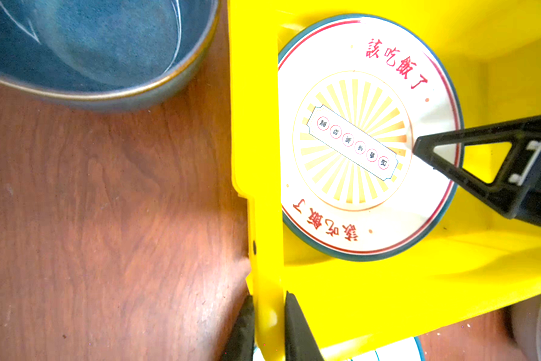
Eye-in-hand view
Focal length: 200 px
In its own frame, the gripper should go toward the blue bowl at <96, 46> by 123 millimetres to the left and 107 millimetres up.
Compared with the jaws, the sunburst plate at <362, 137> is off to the right.
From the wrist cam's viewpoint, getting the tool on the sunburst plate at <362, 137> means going up.
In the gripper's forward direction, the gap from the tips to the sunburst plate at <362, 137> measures 141 millimetres.
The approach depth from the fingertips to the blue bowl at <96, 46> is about 112 millimetres.
